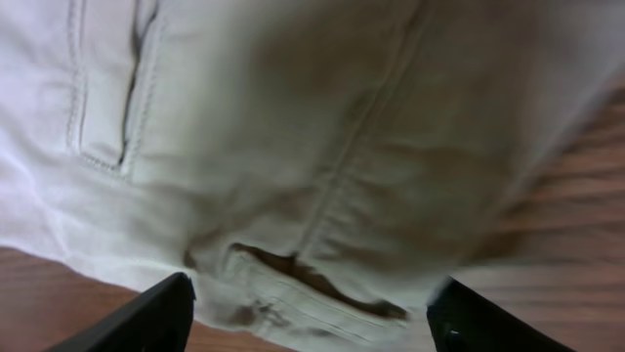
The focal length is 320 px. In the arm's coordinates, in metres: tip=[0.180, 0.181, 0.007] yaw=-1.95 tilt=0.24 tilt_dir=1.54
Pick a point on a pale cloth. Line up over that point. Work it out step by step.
Pale cloth: pixel (278, 147)
Going straight down, the gripper lands at: (319, 255)
Offset right in the picture ~ -0.014 m
Offset up in the picture ~ 0.038 m
Picture right, in the arm's axes = (cos(yaw), sin(yaw)) = (cos(-1.95), sin(-1.95)) = (-0.370, -0.929)
Picture up, in the arm's axes = (-sin(yaw), cos(yaw)) = (0.929, -0.370)
Move = offset right * picture right + offset up * picture up = -0.014 * (-0.370, -0.929) + 0.038 * (0.929, -0.370) = (0.040, -0.001) m
Goal = tip + move = (0.180, 0.181) + (0.040, -0.001) = (0.220, 0.180) m
Length of the move = sqrt(0.040**2 + (-0.001)**2) = 0.040 m
Lined up before the move (within 0.02 m)? 0.040 >= 0.02, so no
